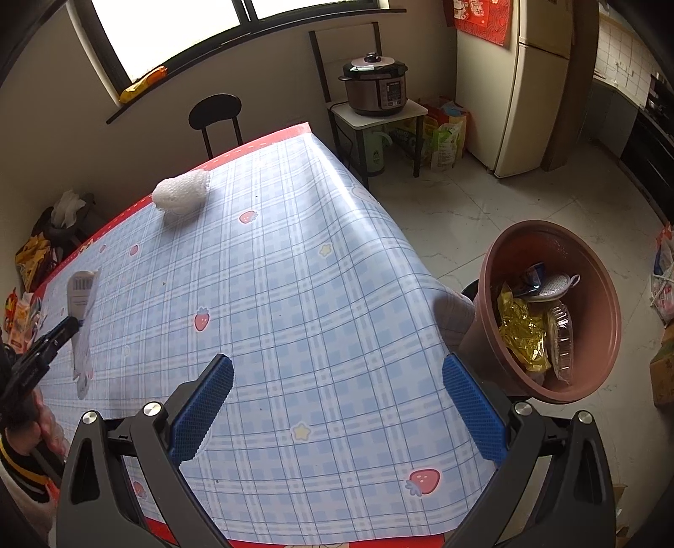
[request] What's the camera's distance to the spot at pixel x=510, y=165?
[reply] Around 112.7cm
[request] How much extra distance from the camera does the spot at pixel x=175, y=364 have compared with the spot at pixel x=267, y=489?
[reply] Around 8.0cm
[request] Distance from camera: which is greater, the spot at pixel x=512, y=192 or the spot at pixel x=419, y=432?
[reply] The spot at pixel x=512, y=192
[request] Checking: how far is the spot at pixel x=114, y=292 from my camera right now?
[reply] Around 35.1cm
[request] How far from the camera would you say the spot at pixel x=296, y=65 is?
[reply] Around 91.8cm
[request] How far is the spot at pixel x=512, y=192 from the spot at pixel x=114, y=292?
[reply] Around 172.8cm
